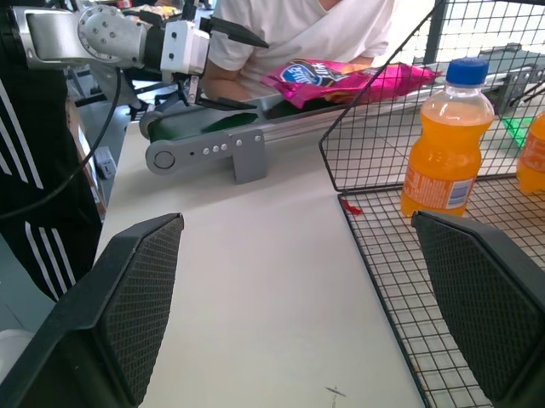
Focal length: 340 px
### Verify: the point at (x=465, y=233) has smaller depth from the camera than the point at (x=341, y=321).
Yep

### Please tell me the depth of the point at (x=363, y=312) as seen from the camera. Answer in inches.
Approximately 10.4 inches

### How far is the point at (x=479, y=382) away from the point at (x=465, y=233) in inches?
Approximately 1.3 inches

